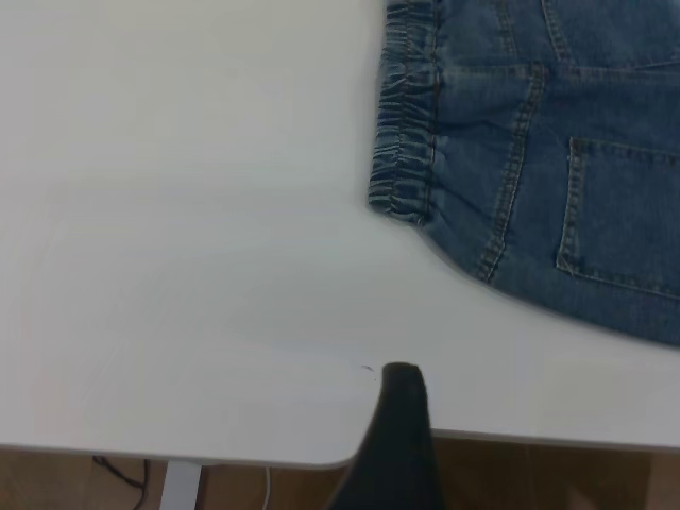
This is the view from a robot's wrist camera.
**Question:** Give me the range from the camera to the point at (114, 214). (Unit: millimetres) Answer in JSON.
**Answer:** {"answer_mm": 463}

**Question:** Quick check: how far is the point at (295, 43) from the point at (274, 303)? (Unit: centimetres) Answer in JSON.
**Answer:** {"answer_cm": 24.4}

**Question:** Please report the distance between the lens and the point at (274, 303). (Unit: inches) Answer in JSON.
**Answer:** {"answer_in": 16.8}

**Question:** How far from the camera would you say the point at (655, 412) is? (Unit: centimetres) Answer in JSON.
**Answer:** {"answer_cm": 39.1}

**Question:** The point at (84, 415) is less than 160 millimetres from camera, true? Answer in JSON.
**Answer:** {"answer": false}

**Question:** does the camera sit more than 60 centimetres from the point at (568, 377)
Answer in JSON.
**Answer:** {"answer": false}

